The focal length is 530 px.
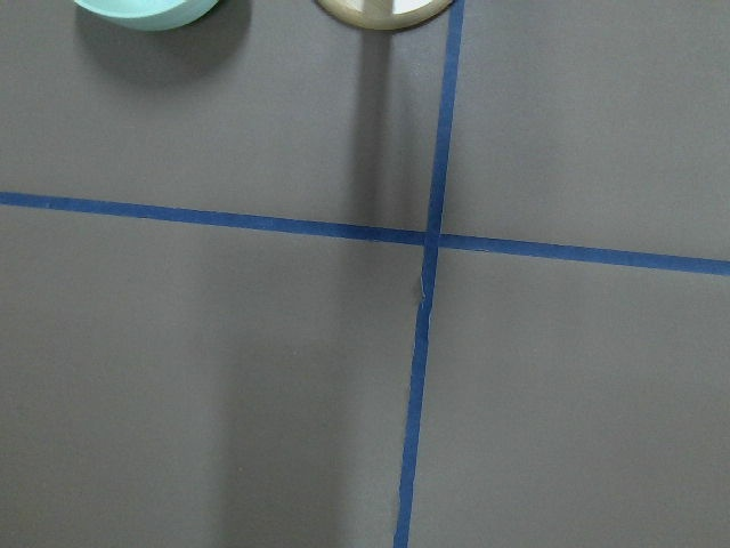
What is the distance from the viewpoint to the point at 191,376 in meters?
0.382

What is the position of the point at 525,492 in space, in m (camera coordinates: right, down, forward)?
(0.110, 0.152, 0.364)

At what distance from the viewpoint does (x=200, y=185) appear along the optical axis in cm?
38.7

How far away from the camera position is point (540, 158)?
1.223 feet

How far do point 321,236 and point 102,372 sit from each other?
18.9cm

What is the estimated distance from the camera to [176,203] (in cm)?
38.8

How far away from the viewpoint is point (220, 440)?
37.9 cm

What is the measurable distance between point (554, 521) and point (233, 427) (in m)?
0.233

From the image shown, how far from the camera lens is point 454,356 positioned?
0.371 meters

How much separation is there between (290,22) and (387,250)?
0.601ft

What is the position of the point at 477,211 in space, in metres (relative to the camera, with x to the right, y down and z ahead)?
(0.079, -0.043, 0.374)

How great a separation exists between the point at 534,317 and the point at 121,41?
36.6cm

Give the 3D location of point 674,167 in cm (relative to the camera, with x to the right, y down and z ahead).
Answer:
(21.5, -7.3, 36.7)

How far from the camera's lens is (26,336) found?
0.391 metres

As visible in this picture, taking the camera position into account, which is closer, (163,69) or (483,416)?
(483,416)

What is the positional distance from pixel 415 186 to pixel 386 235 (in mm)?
41

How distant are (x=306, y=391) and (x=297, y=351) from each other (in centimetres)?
2.9

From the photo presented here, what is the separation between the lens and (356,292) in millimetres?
377

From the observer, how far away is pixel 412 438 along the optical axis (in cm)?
37.0
